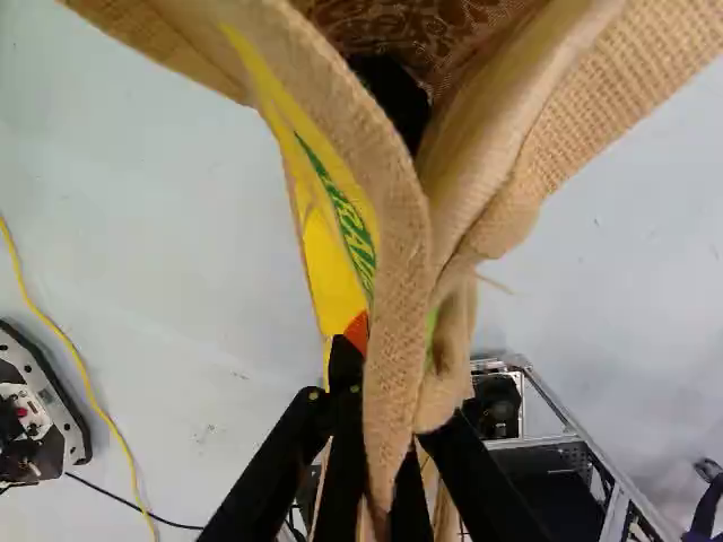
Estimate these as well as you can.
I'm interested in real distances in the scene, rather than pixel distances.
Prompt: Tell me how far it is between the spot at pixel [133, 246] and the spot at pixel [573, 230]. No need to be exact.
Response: 1152 millimetres.

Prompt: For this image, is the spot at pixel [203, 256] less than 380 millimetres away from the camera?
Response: Nope.

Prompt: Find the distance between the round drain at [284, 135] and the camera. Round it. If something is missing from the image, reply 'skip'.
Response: skip

